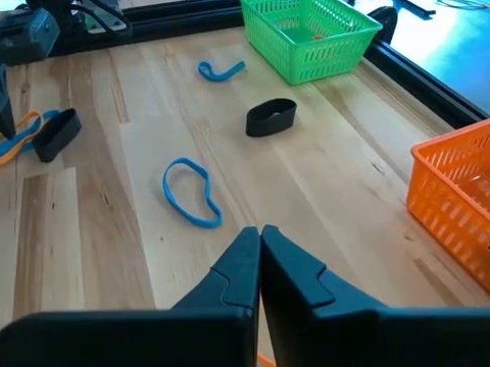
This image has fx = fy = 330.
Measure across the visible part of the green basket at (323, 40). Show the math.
Actual size ≈ 14.6 cm
Opposite edges: (250, 42), (370, 42)
Size in the image = 370 − 250 = 120 px
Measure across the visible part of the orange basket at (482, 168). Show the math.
Actual size ≈ 11.5 cm
Opposite edges: (479, 123), (479, 281)
Size in the image = 281 − 123 = 158 px
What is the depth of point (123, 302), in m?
0.215
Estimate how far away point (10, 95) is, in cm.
37.3
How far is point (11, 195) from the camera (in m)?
0.275
